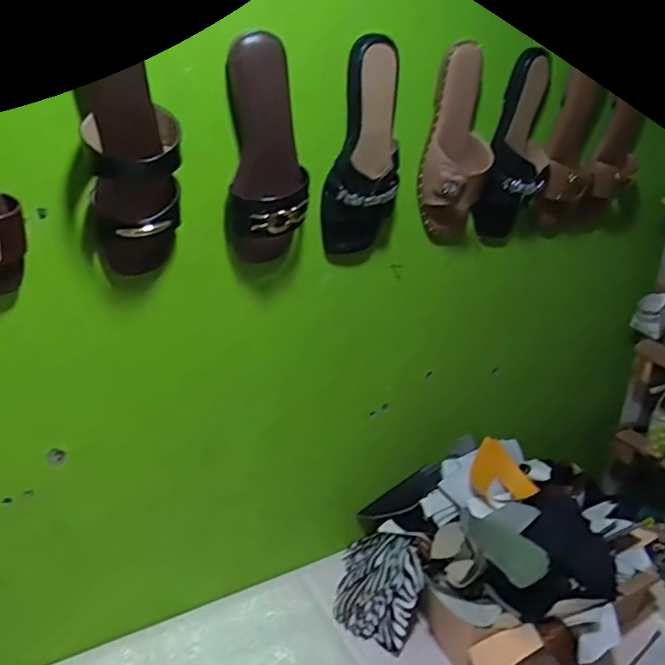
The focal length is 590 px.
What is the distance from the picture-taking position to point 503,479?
97.9 centimetres

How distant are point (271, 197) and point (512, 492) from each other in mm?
626

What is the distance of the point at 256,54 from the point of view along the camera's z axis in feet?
1.956

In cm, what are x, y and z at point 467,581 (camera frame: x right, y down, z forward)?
(19.1, 35.1, 83.7)

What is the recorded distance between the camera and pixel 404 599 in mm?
848

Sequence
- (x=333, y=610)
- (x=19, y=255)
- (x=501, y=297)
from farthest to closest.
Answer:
1. (x=501, y=297)
2. (x=333, y=610)
3. (x=19, y=255)

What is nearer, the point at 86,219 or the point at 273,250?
the point at 86,219

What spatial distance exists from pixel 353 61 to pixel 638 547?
30.67 inches

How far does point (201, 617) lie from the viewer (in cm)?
92.8

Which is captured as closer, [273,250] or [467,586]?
[273,250]

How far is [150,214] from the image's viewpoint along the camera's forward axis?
2.019 feet

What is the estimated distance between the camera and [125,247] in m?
0.635

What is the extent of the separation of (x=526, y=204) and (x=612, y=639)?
0.591 metres

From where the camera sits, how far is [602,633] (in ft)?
2.545

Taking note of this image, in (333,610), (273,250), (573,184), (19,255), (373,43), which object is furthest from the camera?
(333,610)

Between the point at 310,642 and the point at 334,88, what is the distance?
779 millimetres

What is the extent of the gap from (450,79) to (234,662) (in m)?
0.835

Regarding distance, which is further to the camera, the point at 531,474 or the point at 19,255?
the point at 531,474

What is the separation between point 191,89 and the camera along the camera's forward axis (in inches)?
24.61

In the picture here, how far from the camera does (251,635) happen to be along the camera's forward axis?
889 millimetres

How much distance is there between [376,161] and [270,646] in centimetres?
69.8

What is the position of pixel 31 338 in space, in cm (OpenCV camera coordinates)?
(-32.8, 0.6, 64.8)

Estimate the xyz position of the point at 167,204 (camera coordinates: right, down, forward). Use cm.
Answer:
(-17.1, -13.3, 61.7)
